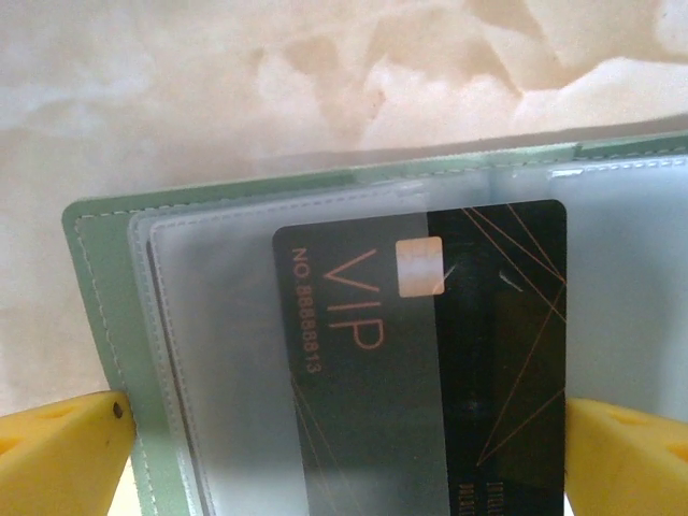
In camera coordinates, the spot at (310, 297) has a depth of 8.0 centimetres.
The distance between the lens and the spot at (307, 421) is 8.6 centimetres.
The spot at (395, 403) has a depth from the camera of 8.4 centimetres.
